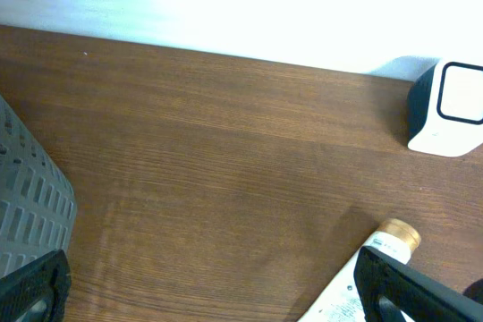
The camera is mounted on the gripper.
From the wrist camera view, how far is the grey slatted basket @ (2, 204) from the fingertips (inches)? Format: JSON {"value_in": 8.1}
